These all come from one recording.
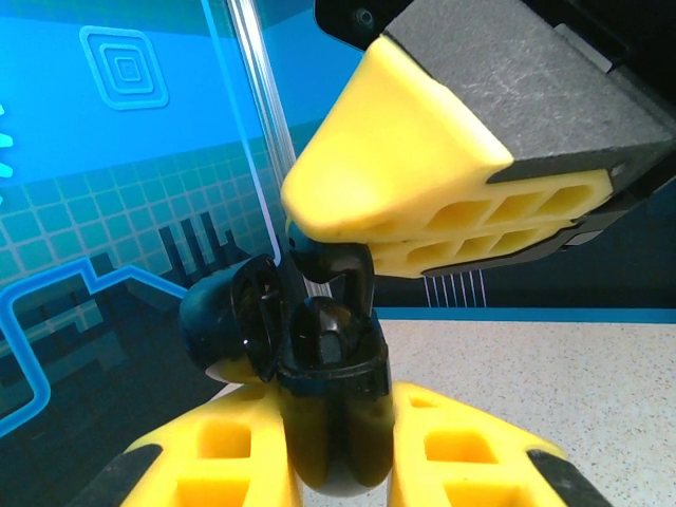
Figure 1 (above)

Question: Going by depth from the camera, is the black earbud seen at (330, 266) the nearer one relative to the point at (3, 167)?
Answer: Yes

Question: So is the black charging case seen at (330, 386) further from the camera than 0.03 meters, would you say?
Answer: Yes

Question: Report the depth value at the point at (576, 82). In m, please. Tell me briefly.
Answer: Looks like 0.073 meters.

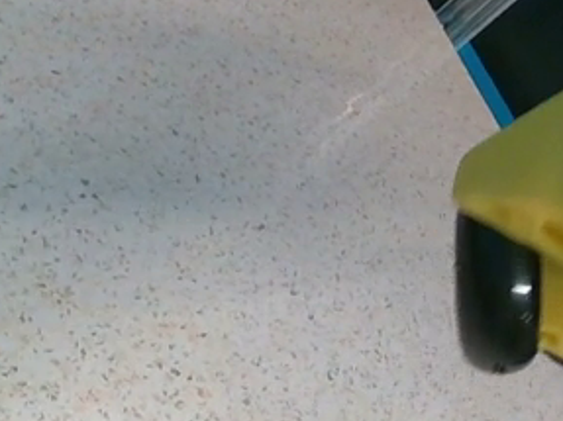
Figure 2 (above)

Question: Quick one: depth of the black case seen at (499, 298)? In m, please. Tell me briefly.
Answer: About 0.163 meters.

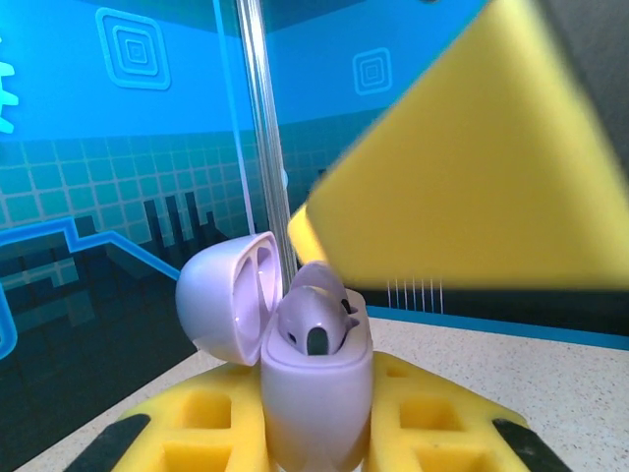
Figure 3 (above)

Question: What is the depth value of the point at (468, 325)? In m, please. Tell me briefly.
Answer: About 0.703 meters from the camera.

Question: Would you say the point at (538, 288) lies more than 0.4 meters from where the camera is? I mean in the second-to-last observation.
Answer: No

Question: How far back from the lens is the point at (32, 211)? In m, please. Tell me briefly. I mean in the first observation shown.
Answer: 0.495 meters.

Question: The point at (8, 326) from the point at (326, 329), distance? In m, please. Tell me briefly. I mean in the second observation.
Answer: Around 0.180 meters.

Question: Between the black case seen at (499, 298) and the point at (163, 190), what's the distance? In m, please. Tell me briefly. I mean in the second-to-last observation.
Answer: 0.287 meters or so.

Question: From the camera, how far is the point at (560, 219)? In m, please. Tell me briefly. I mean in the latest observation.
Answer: Looks like 0.039 meters.

